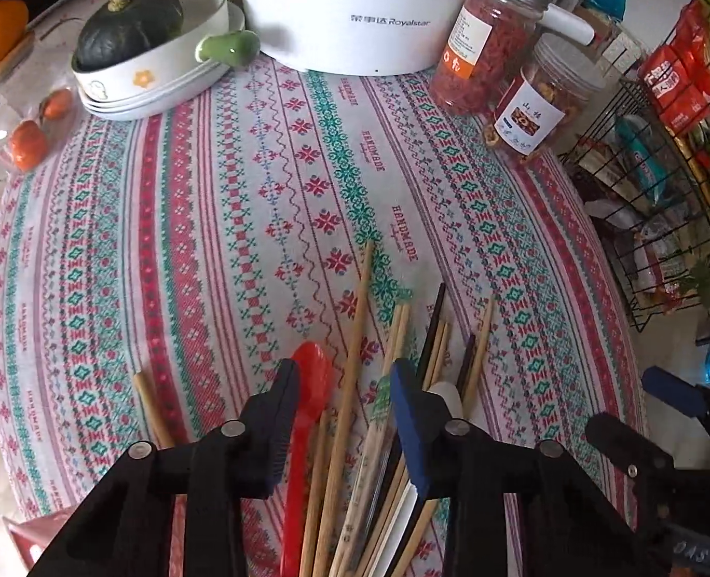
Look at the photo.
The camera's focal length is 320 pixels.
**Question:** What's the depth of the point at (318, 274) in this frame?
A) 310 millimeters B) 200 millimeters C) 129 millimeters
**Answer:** B

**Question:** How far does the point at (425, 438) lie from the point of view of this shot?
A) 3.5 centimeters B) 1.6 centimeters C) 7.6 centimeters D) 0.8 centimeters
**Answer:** C

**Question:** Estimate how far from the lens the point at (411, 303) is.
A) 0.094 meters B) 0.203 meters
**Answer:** B

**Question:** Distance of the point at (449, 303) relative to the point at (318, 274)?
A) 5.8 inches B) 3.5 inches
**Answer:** B

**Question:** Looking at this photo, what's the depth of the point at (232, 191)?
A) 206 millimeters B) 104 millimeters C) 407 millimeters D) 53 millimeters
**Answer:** A

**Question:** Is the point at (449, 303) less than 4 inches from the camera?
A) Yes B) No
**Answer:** B

